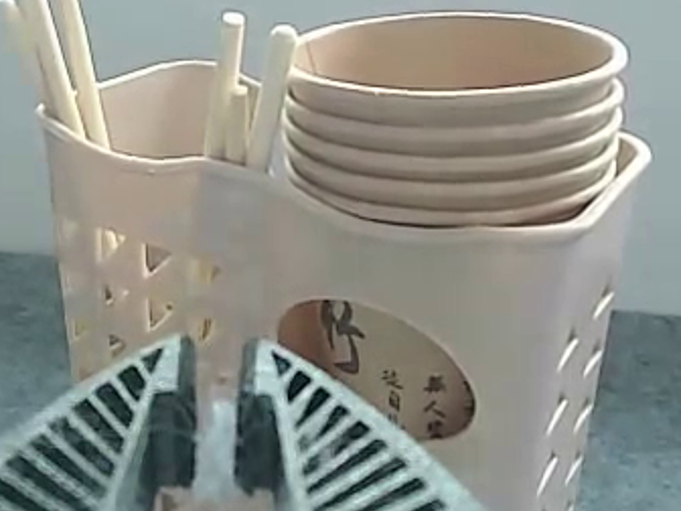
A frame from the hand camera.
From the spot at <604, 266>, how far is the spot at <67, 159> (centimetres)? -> Around 13.4 cm.
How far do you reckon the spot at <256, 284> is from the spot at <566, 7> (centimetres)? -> approx 27.9 cm
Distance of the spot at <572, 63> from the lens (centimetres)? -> Its depth is about 21.5 cm.
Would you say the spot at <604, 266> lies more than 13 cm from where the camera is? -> Yes.
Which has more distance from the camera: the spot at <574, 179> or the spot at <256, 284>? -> It's the spot at <256, 284>.
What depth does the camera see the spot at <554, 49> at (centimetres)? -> That's 21.9 cm.
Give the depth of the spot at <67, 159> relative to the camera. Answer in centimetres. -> The depth is 23.2 cm.
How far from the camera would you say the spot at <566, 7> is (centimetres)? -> Approximately 43.1 cm.
